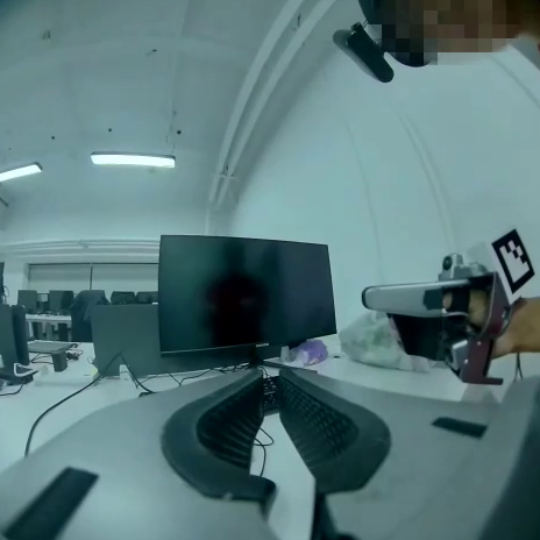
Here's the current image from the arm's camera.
- Give me the width of the black monitor at 228,291, please. Answer in a sentence.
- My estimate is 14 inches.
- Along the viewing direction, how far away is the black monitor at 228,291? Answer in a sentence.
- The depth is 21 inches.
